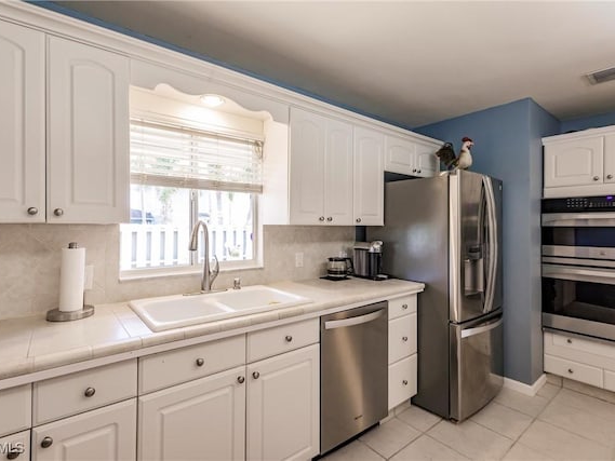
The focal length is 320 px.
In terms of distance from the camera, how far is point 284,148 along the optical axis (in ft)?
7.02

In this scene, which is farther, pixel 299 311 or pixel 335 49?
pixel 335 49

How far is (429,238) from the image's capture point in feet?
7.87

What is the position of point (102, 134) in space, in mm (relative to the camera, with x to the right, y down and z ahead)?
(-923, -431, 1398)

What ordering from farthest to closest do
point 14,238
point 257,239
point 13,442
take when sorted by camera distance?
point 257,239
point 14,238
point 13,442

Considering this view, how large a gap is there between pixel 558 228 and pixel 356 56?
2.25 metres

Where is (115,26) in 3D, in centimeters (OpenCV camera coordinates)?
(-109, -115, 176)

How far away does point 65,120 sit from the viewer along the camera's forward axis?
1.31 m

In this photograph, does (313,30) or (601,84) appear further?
(601,84)

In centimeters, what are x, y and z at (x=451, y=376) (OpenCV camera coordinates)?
(99, 101, 226)

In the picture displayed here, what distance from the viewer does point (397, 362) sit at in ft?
7.46

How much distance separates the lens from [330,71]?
91.0 inches

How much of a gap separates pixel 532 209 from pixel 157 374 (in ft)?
9.86

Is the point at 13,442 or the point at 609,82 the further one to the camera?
the point at 609,82

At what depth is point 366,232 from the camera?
2903mm

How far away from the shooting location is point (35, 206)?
125 cm

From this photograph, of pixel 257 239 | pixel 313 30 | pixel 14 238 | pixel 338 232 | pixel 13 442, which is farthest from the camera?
pixel 338 232

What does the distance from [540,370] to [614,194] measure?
1.57 m

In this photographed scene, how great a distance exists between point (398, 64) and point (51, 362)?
2459 millimetres

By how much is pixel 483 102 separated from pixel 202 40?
238 cm

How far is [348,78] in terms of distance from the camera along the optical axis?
7.95 ft

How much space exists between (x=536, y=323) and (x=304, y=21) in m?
2.96

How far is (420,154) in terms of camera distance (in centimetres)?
301
